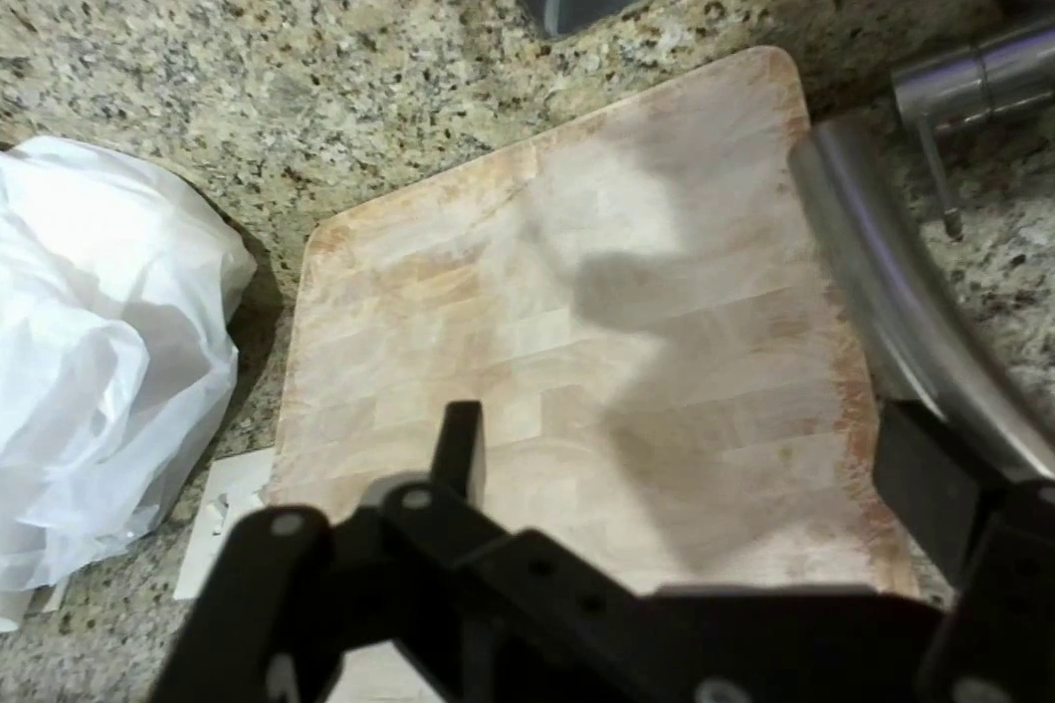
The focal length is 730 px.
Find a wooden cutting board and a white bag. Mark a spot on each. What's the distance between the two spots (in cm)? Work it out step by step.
Wooden cutting board: at (580, 285), depth: about 42.1 cm
White bag: at (81, 267), depth: about 50.1 cm
Offset in the image plane: about 34.0 cm
Depth offset = 50.1 - 42.1 = 8.0 cm
Straight-line distance = sqrt(offset in the image plane^2 + depth offset^2) = sqrt(34.0^2 + 8.0^2) = 34.9 cm
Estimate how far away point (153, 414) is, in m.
0.53
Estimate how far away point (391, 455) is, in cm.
44.1
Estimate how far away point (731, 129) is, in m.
0.41
